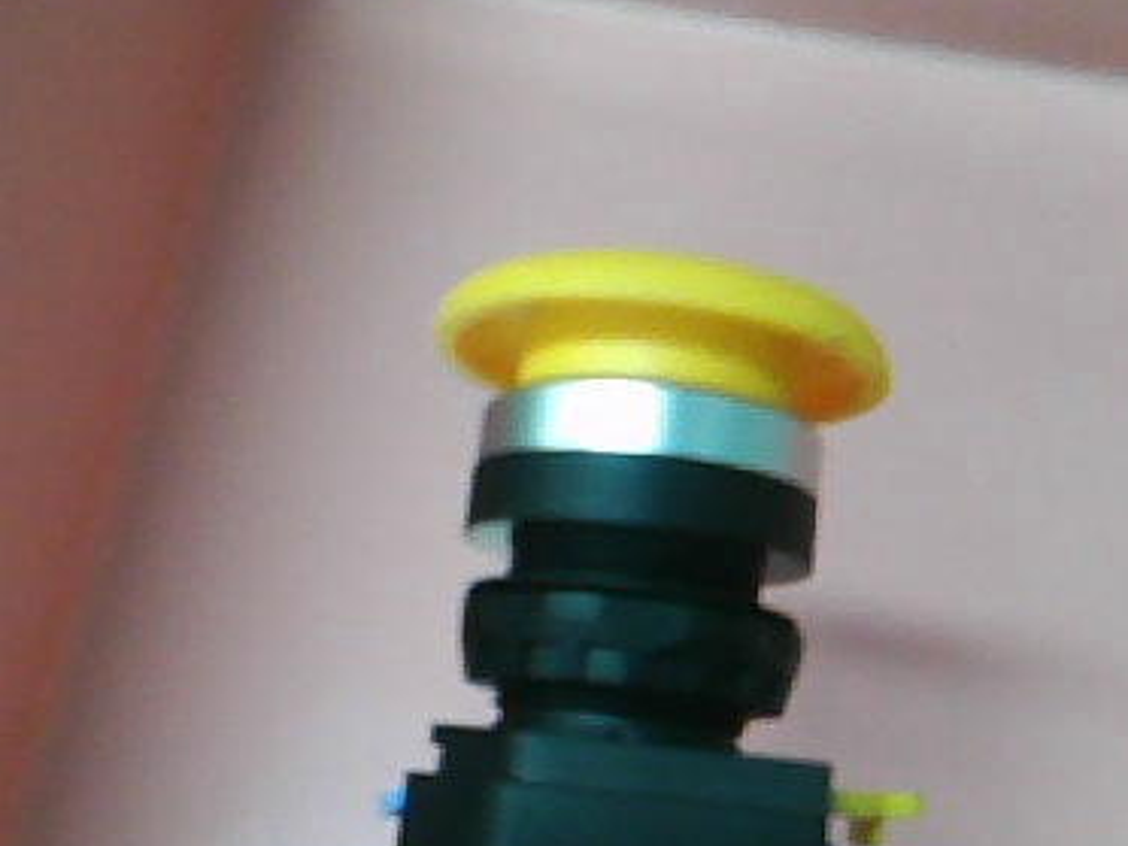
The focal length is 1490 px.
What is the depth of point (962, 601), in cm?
22.2
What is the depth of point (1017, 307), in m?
0.235
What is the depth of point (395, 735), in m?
0.220
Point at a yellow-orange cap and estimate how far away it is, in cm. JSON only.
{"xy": [677, 319], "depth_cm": 10.6}
